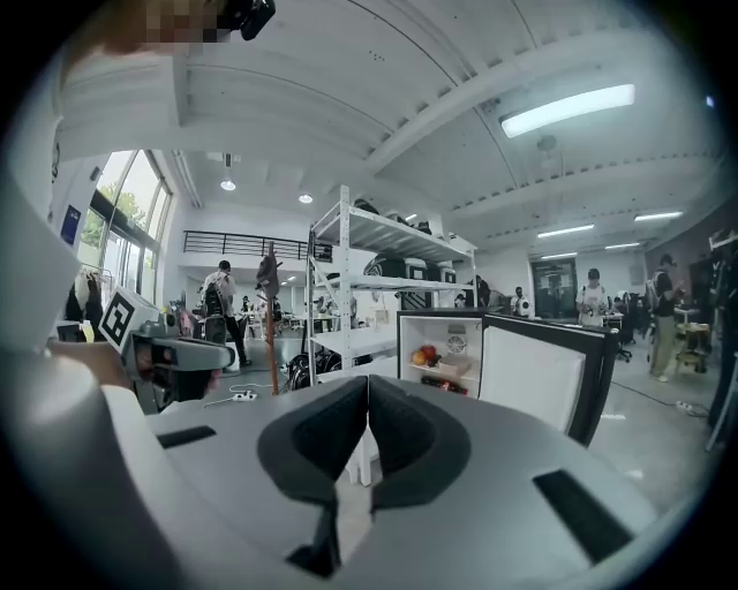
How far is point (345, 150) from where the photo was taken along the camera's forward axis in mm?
1564

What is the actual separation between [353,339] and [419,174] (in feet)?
7.103

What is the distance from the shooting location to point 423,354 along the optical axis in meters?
0.781

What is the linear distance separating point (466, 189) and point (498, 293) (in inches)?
141.97

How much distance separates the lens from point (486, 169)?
5.646ft

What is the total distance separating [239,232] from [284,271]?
218.8 centimetres

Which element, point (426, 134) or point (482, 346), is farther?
point (426, 134)

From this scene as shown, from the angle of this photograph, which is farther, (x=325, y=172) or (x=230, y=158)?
(x=230, y=158)

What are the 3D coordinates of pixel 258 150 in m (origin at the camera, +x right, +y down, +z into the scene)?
(-1.048, -1.355, 1.212)

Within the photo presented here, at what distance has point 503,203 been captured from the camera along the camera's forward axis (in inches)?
85.88

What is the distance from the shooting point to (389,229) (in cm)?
129.0

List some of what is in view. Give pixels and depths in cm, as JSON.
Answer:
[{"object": "container", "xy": [456, 367], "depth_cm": 60.8}]

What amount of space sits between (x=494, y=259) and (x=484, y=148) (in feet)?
13.483

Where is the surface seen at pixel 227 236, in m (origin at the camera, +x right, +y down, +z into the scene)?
(-4.908, -1.941, 4.919)

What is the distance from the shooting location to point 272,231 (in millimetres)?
5865

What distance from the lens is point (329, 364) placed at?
1823mm

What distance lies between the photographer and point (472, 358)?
0.717 metres

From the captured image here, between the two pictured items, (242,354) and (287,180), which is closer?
(242,354)
